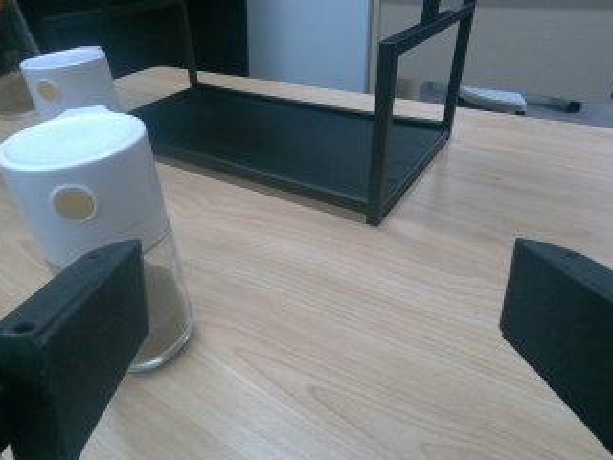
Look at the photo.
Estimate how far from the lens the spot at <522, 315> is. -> 9.2 cm.
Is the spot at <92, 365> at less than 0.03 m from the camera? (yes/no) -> No.
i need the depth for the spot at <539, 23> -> 136.1 cm.
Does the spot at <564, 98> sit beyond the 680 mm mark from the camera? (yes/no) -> Yes.
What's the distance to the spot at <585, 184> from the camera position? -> 39.8 cm.
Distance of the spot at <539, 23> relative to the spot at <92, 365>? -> 165.8 cm.
